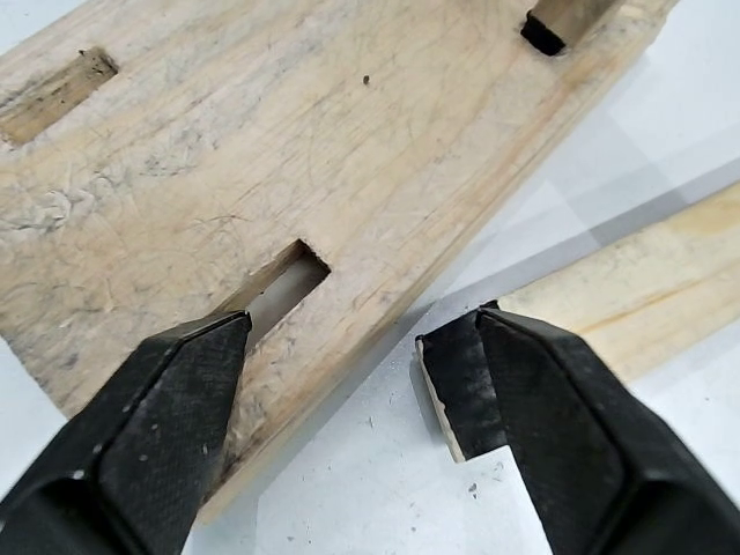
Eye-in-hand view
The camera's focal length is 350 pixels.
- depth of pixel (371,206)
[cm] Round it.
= 10
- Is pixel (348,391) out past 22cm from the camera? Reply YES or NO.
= NO
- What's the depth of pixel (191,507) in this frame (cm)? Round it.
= 7
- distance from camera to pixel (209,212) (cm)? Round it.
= 10
